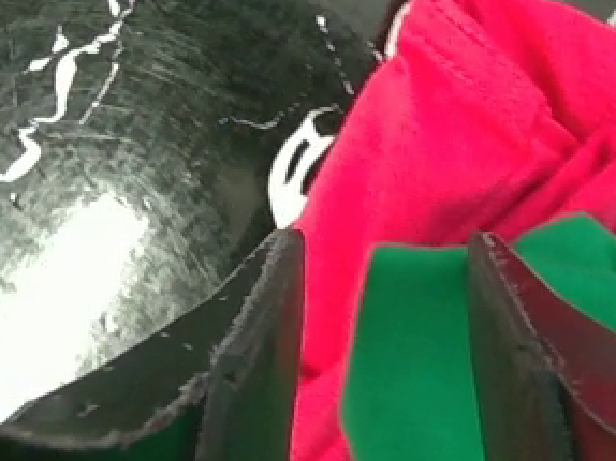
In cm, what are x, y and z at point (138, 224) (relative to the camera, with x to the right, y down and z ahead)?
(-3.7, -0.2, 19.3)

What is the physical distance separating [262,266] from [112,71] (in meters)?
0.081

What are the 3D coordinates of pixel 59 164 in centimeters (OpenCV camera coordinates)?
(-5.4, -1.5, 18.9)

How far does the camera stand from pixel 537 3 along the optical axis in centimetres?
17.9

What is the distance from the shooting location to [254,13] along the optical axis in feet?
0.613

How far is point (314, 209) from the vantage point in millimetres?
186

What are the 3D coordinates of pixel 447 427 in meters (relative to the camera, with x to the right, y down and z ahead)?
(0.027, 0.038, 0.166)

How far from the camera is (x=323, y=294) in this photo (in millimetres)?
183

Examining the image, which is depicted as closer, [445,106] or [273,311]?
[273,311]

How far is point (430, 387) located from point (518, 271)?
5.3cm

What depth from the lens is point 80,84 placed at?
18.7 cm

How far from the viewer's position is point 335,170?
182 mm

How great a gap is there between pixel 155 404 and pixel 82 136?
0.393 ft

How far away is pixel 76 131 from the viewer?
0.618 feet

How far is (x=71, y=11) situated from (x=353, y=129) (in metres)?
0.066

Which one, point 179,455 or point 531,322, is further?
point 531,322

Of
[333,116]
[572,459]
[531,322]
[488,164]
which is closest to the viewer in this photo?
[572,459]

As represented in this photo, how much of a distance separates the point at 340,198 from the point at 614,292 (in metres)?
0.060

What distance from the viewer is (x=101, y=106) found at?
18.8 centimetres

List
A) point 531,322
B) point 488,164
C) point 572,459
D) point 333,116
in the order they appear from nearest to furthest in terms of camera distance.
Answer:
point 572,459
point 531,322
point 488,164
point 333,116

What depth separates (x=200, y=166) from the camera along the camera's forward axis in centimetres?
19.2

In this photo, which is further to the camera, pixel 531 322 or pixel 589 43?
pixel 589 43

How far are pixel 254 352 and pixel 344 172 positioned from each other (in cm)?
9.1
